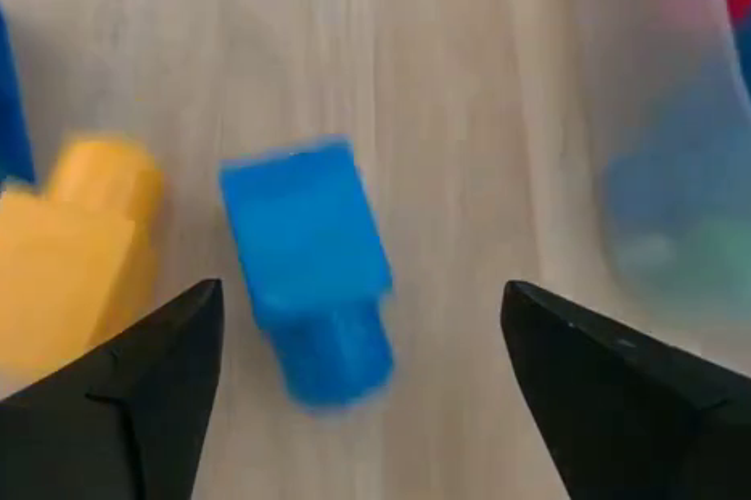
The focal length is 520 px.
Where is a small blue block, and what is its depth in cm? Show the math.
Position in the image: (307, 264)
Edge pixels: (283, 153), (352, 403)
Size in pixels = √((352 - 283)² + (403 - 153)²) = 259 px
Physical size ≈ 5.8 cm
Depth = focal length × physical size / size in pixels = 520 × 5.8 / 259 = 11.6 cm
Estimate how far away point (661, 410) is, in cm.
6.4
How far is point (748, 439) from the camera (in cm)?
5.3
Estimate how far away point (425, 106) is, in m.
0.156
